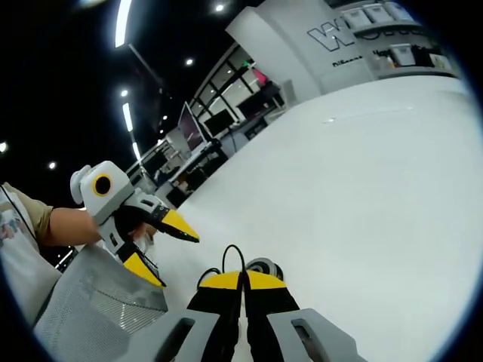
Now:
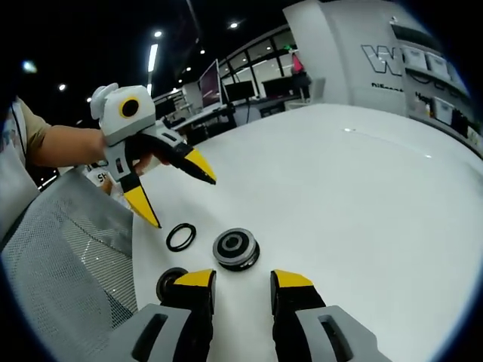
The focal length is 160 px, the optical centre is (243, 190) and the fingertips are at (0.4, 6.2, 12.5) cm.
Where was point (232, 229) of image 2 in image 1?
[250, 262]
